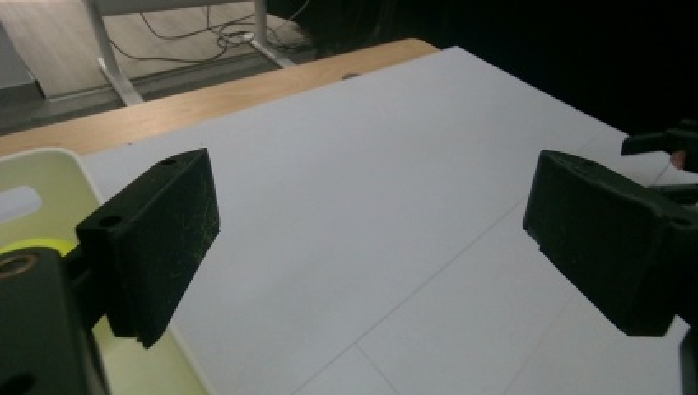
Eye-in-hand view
How far back from the lens is the point at (521, 48) (centimeters)?

Roughly 128.4 cm

How far away from the viewer does the point at (20, 35) sit (centimeters)?

Roughly 180.8 cm

Could you estimate how far the point at (195, 69) is from the camera (centimeters)?

Roughly 182.8 cm

When you look at this photo, can you tell me which of the two, the point at (654, 325) or the point at (251, 318), is positioned farther away from the camera that took it?

The point at (251, 318)

What's the camera depth reading for the point at (257, 269) (centimeters)?

Roughly 28.7 cm

